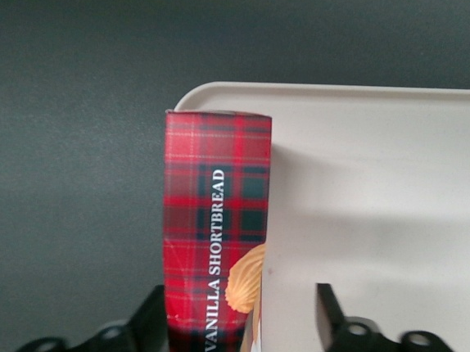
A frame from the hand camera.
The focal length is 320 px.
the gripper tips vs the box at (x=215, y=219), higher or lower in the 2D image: Lower.
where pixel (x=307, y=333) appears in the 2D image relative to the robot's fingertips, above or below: Below.
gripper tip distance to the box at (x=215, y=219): 2.5 inches.
